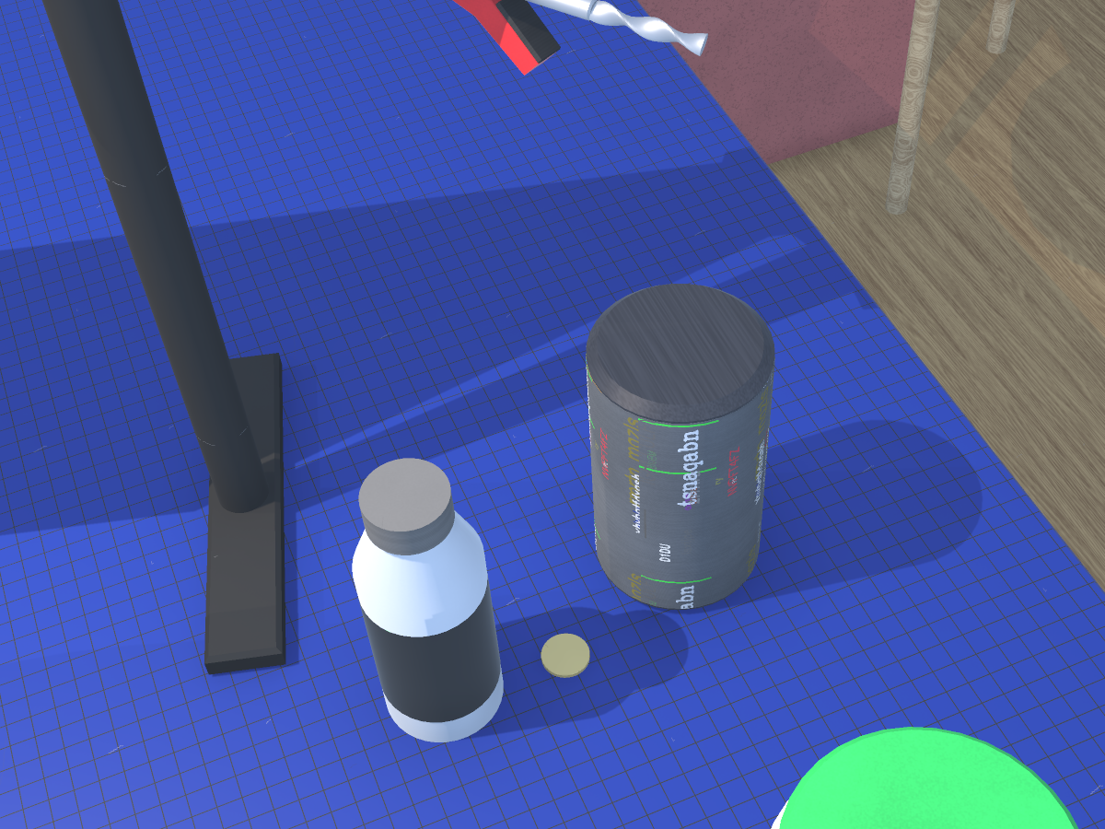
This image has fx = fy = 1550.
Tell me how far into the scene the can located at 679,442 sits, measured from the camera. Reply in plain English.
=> Roughly 53.0cm.
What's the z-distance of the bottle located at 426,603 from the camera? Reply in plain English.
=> Maybe 51.4cm.
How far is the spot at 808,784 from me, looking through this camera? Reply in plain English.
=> Close to 41.4cm.
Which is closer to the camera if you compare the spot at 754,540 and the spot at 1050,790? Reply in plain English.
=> Should be the spot at 1050,790.
